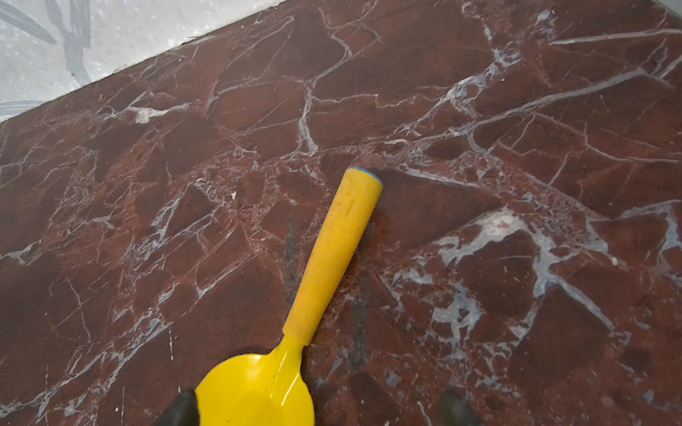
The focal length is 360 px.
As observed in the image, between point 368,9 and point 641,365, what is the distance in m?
0.330

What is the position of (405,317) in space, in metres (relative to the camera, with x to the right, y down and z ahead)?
(0.035, 0.054, 0.209)

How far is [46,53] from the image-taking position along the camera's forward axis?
420mm

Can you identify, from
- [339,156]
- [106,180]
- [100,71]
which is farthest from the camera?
[100,71]

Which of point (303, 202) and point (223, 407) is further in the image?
point (303, 202)

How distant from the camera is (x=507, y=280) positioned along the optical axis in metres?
0.208

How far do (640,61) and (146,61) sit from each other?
465 mm

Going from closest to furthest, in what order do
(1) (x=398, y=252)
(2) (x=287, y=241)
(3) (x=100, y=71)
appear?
(1) (x=398, y=252) < (2) (x=287, y=241) < (3) (x=100, y=71)

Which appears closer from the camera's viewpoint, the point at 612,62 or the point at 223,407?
the point at 223,407

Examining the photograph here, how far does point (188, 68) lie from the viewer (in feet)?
1.264

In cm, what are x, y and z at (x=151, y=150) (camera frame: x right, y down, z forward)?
(-18.2, -5.6, 33.2)

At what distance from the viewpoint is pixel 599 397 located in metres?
0.175

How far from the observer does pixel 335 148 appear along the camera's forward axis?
281mm

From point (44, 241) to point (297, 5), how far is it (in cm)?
33.3

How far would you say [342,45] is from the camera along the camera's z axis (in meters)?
0.341

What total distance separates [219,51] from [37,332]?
0.295 metres

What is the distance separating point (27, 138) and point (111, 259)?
248 mm

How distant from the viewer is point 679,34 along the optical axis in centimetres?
26.2

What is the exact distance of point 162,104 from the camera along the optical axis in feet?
1.193

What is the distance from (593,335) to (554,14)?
23.6 cm

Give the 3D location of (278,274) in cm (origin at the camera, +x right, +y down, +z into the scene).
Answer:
(-4.2, 3.8, 23.9)

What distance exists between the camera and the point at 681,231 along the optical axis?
20.2 cm

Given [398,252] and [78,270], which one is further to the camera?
[78,270]
